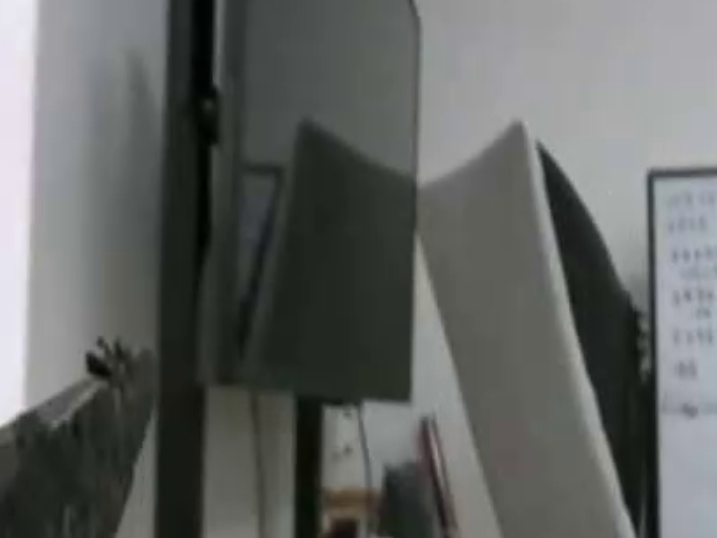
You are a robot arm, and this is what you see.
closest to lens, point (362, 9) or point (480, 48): point (362, 9)
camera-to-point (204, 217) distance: 0.97 m
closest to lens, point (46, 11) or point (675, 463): point (46, 11)
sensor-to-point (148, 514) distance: 1.00 m
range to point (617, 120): 2.65 m
